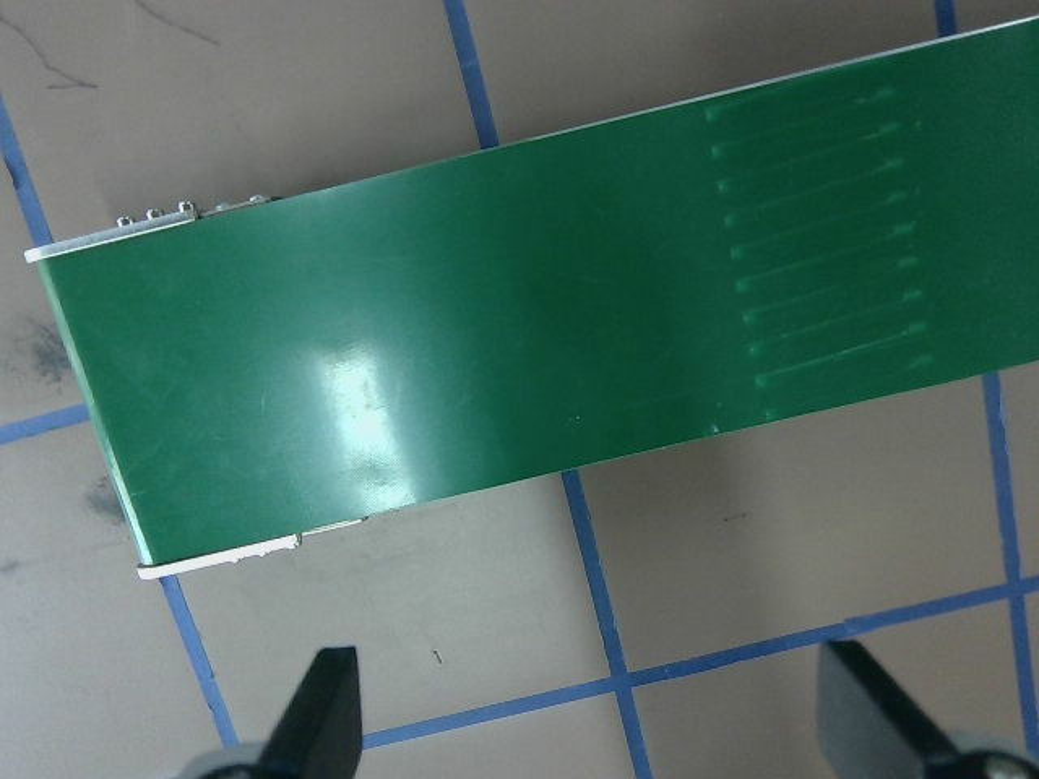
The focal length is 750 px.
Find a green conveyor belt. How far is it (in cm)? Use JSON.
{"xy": [814, 242], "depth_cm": 33.7}
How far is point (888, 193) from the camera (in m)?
0.33
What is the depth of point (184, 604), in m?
0.44
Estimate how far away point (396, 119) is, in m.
0.39
